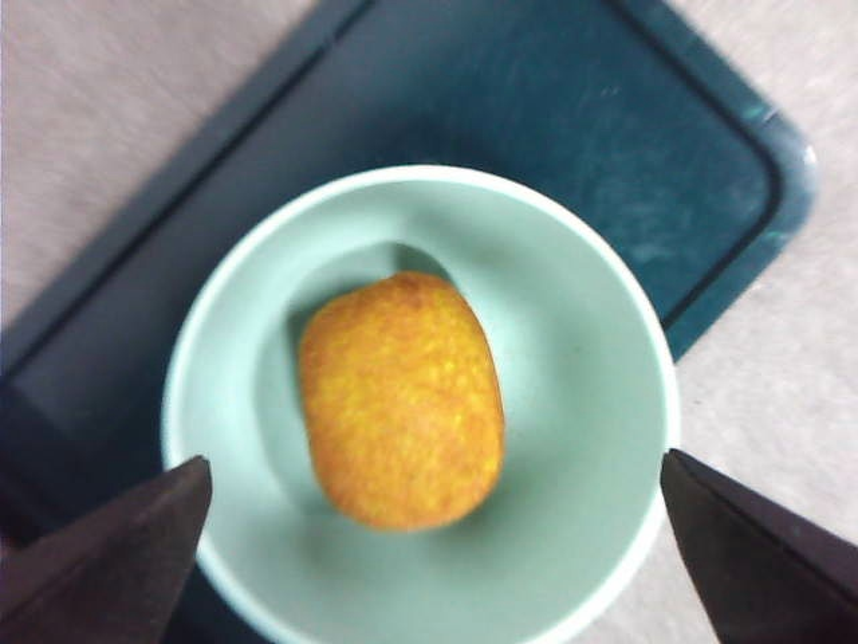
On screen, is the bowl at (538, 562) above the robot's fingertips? no
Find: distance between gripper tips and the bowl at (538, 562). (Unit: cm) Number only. 6.4
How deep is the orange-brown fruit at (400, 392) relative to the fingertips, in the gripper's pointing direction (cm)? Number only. 3.9
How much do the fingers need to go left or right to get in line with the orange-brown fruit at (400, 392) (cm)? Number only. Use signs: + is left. 1.1
